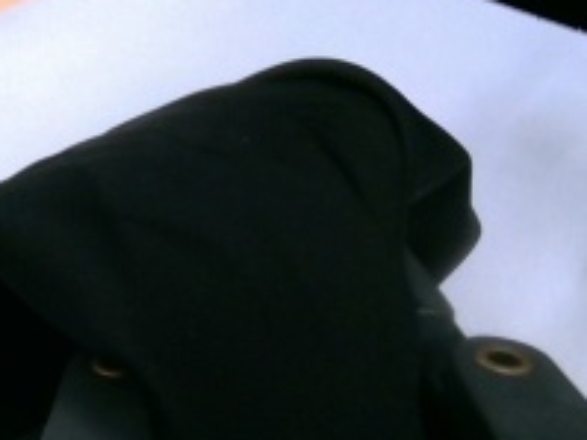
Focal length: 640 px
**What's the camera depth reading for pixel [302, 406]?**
6.8 centimeters

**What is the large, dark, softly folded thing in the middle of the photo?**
A piece of black cloth

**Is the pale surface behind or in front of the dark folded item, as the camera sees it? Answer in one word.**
Behind

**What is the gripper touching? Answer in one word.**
Cloth

